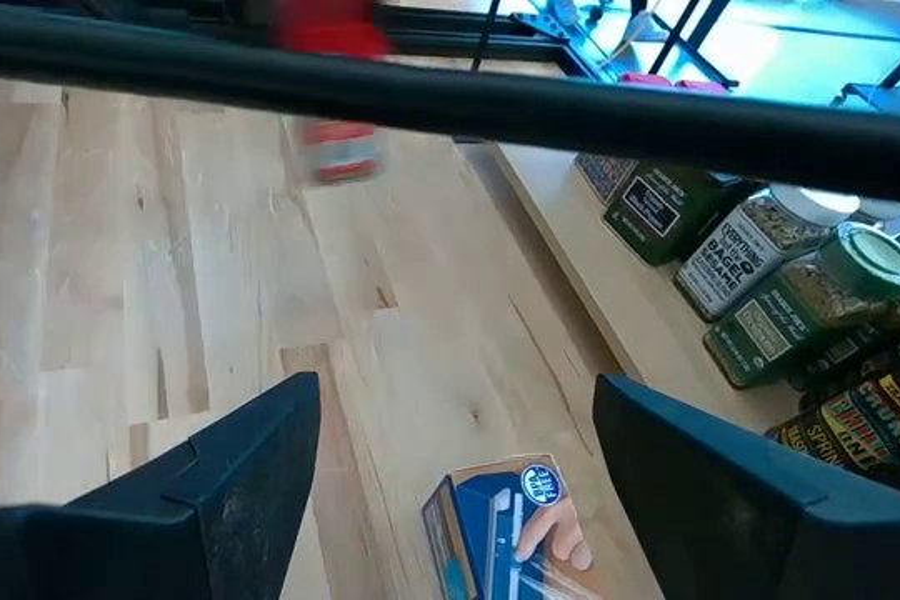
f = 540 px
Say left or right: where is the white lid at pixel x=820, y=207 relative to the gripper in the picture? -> Right.
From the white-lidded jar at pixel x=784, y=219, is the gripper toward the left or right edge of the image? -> Left.
